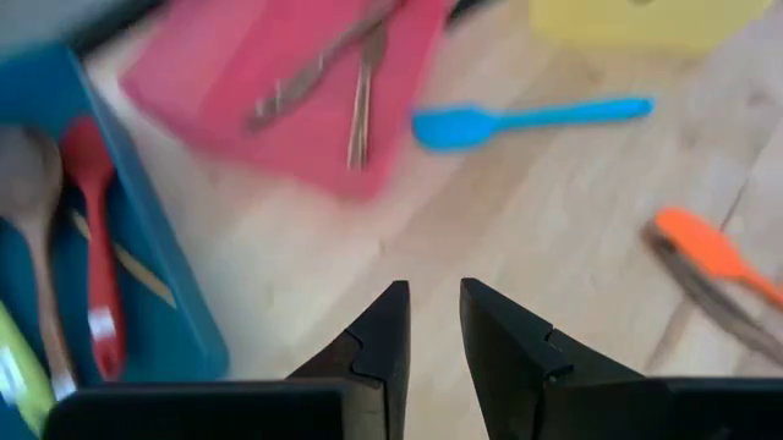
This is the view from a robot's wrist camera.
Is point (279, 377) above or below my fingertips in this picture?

below

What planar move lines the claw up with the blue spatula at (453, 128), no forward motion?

right: 36 millimetres; up: 18 millimetres

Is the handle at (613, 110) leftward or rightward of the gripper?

right

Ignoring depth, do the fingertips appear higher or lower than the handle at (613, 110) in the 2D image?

lower

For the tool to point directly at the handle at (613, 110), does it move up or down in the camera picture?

up

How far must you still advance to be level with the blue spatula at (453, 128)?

approximately 231 millimetres

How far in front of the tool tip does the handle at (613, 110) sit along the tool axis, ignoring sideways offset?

approximately 247 millimetres

